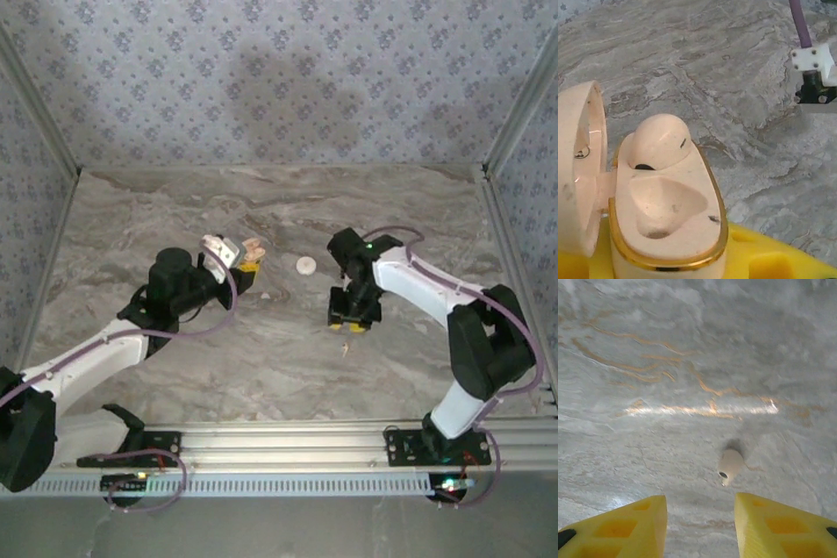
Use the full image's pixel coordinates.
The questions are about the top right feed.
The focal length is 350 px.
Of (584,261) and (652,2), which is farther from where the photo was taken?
(652,2)

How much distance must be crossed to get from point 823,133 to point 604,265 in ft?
1.29

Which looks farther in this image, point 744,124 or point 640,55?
point 640,55

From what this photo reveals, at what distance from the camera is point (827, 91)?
0.25 meters

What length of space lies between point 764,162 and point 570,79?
0.891 feet

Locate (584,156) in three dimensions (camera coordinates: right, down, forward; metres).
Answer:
(-0.023, 0.004, 0.070)

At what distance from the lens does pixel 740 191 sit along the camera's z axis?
0.35 meters

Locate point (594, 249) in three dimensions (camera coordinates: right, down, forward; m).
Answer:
(-0.019, 0.020, 0.064)

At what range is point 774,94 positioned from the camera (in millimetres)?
463

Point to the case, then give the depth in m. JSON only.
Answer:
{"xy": [666, 218], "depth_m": 0.066}

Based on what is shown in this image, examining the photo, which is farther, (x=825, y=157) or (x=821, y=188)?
(x=825, y=157)

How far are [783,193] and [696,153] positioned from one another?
0.967ft

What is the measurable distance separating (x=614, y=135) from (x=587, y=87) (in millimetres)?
323

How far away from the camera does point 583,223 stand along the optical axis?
0.06 metres

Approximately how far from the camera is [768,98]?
0.46 meters

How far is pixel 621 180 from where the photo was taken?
69mm

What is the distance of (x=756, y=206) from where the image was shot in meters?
0.34

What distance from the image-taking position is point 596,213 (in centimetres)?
6.7
